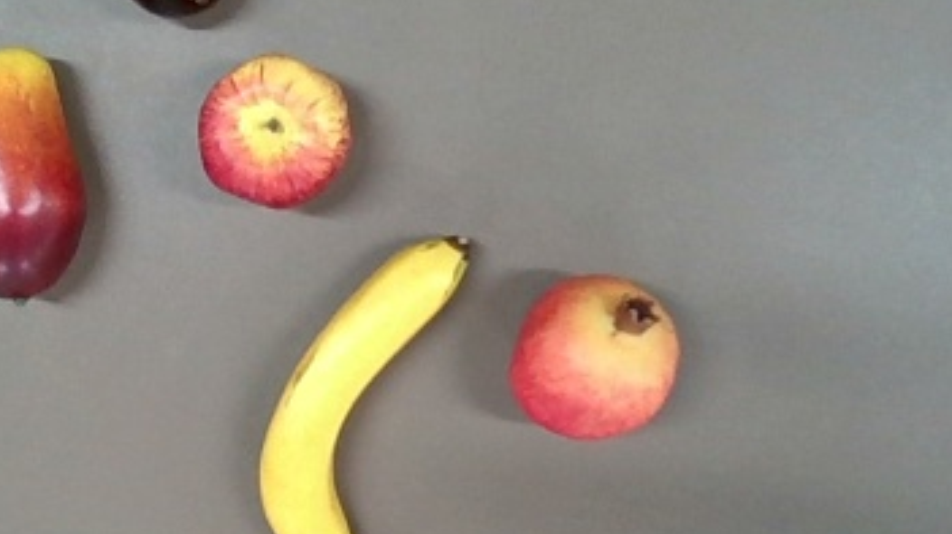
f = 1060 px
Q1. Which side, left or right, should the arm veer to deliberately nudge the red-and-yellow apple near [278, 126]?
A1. left

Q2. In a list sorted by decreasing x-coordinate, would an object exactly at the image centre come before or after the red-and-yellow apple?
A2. before

